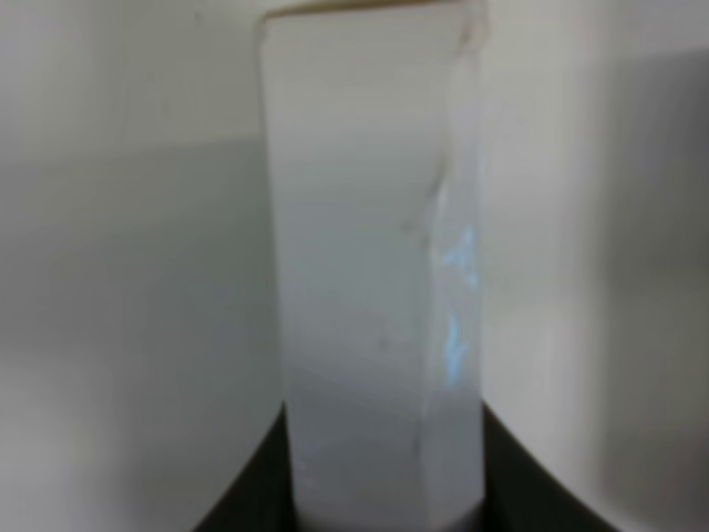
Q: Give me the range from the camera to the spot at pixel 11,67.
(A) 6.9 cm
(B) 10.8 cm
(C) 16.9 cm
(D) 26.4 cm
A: C
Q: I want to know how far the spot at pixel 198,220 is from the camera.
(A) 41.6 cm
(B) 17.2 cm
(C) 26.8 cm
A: B
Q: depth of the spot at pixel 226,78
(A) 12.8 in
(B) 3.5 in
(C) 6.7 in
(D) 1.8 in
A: C
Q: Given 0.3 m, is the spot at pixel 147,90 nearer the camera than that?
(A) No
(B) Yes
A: B
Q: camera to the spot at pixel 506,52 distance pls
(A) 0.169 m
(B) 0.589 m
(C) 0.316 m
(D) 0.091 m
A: A
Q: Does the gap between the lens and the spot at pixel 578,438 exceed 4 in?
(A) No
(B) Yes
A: B
